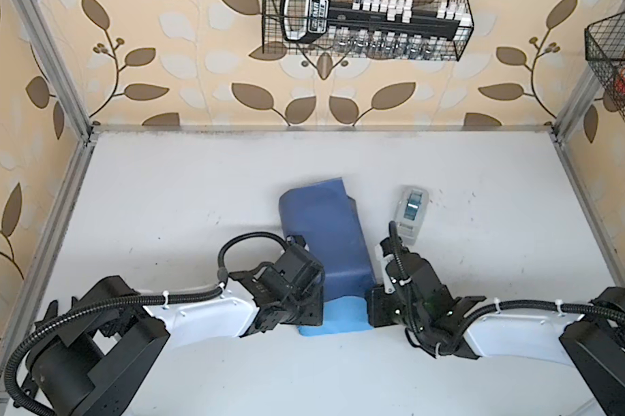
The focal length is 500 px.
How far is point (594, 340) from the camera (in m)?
0.474
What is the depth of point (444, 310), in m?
0.734
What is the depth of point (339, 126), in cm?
125.9
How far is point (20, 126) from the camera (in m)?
0.984
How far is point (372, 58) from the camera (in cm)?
112.6
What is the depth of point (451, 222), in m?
1.057
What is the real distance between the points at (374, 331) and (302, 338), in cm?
13.1
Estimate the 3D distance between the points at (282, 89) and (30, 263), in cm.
66.5
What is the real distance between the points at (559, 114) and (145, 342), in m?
1.142
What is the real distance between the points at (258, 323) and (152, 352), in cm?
21.5
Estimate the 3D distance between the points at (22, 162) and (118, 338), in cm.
66.1
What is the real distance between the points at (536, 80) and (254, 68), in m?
0.646
